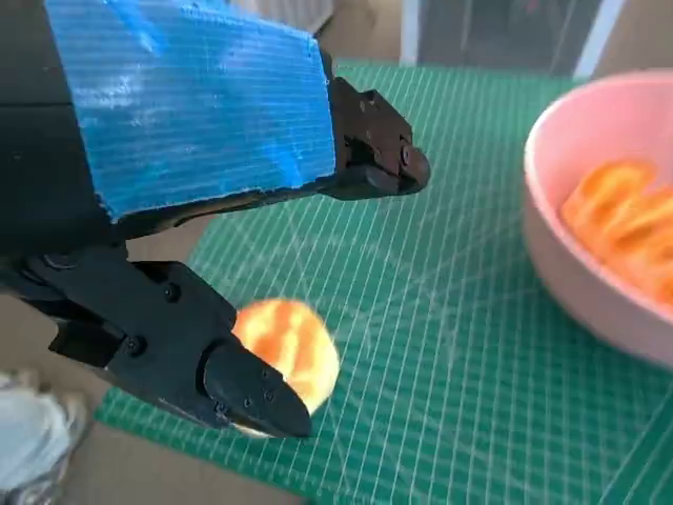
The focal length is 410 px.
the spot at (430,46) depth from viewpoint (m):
1.458
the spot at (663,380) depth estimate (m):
0.244
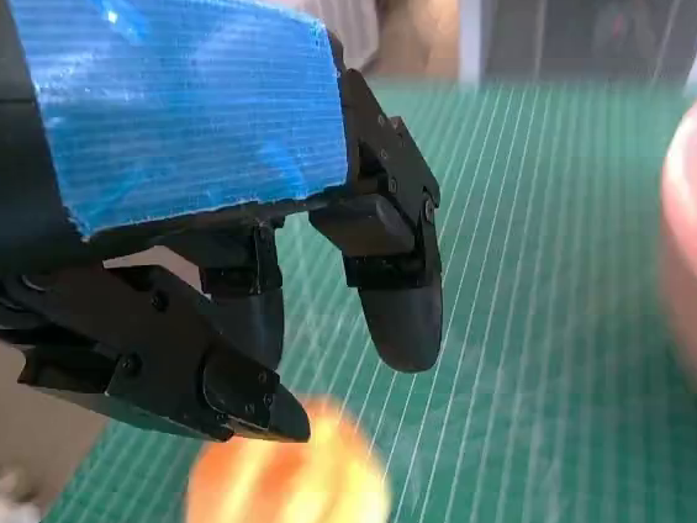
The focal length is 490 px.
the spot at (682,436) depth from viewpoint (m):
0.198
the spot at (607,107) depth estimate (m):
0.370
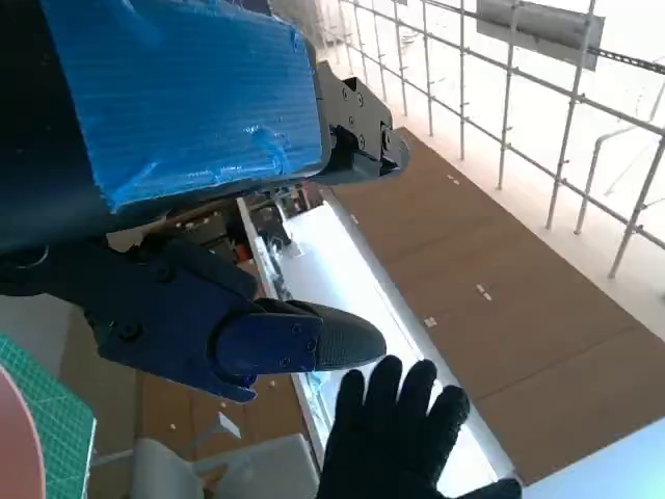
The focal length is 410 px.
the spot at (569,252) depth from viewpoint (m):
2.695
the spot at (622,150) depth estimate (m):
2.596
